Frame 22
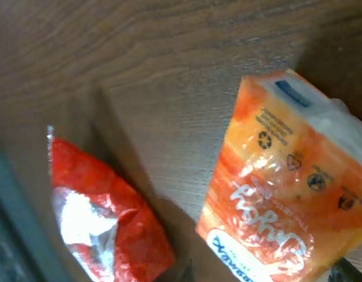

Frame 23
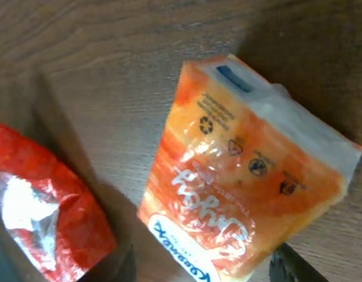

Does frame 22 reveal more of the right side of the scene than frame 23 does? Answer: no
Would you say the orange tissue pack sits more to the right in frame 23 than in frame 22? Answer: no
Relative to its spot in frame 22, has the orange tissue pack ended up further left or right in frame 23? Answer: left
